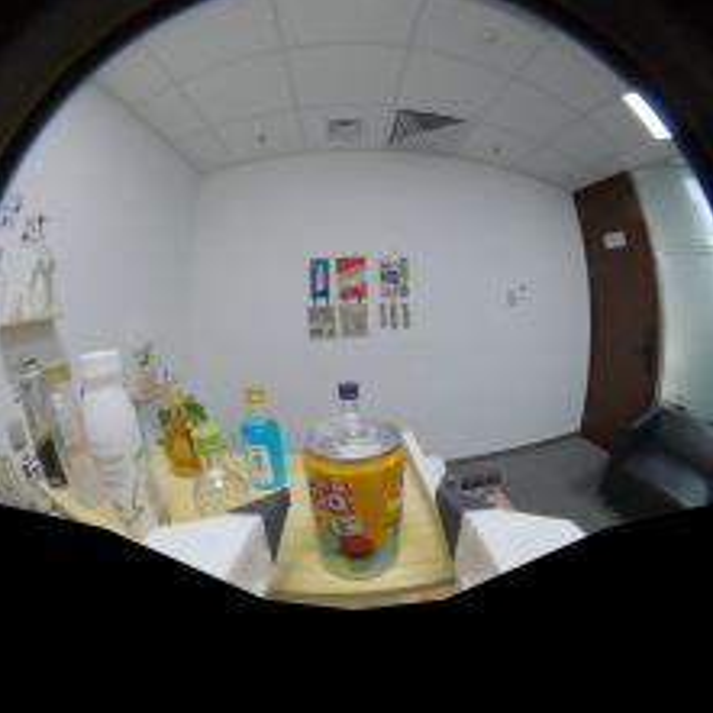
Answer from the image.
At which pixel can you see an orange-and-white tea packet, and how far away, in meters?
I can't see the orange-and-white tea packet here.

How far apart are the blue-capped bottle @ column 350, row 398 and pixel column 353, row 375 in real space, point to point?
I get 1.74 m.

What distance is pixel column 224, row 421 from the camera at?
1.98 m, roughly.

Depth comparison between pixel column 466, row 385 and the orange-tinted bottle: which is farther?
pixel column 466, row 385

